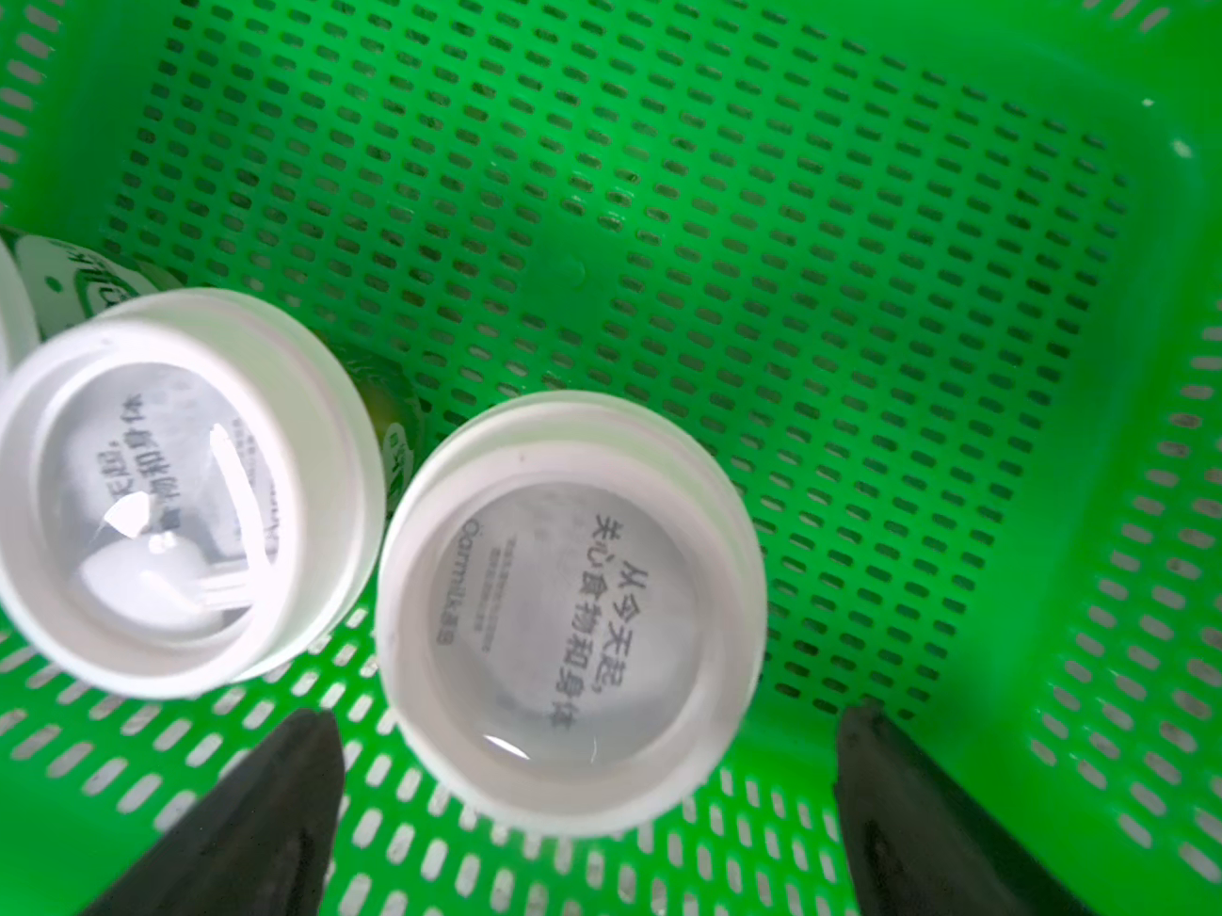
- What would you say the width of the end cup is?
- 2.6in, roughly.
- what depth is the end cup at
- It's roughly 4.5in from the lens.
